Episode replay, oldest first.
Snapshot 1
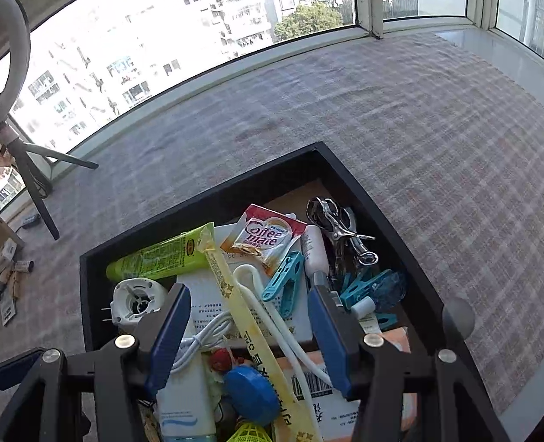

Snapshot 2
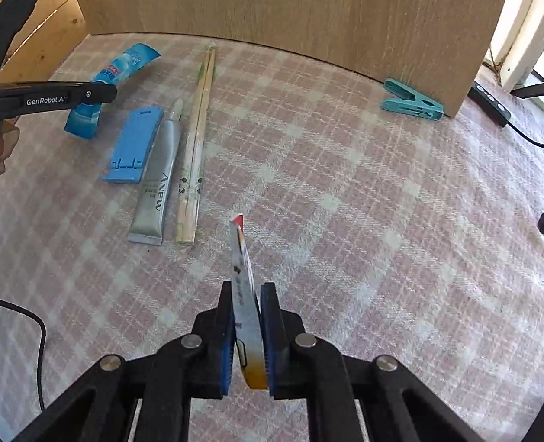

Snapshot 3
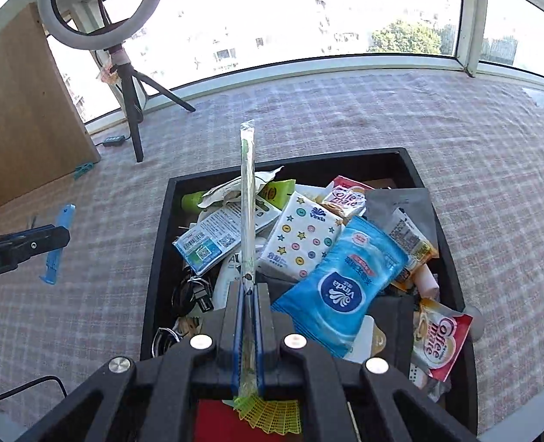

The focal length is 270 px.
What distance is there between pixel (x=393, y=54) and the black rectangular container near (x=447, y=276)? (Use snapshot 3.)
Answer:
The direct distance between pixel (x=393, y=54) and the black rectangular container near (x=447, y=276) works out to 0.568 m.
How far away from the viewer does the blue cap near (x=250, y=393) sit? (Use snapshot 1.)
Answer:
Looking through the camera, the blue cap near (x=250, y=393) is about 0.147 m away.
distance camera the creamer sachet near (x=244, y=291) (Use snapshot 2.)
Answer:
From the lens, the creamer sachet near (x=244, y=291) is about 0.104 m away.
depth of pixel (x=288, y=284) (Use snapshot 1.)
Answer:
Pixel (x=288, y=284) has a depth from the camera of 0.206 m.
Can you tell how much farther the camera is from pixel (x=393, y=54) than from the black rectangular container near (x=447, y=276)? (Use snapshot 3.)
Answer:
The extra depth of pixel (x=393, y=54) over the black rectangular container near (x=447, y=276) is 0.300 m.
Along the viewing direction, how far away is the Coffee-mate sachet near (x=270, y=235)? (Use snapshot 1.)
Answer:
Measured from the camera, the Coffee-mate sachet near (x=270, y=235) is 0.239 m away.
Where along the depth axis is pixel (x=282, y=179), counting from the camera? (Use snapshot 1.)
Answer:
Along the camera's viewing axis, pixel (x=282, y=179) is 0.296 m out.
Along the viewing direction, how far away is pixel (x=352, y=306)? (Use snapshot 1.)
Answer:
Pixel (x=352, y=306) has a depth from the camera of 0.201 m.
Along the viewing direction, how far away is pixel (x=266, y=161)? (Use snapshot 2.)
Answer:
Pixel (x=266, y=161) is at a depth of 0.179 m.
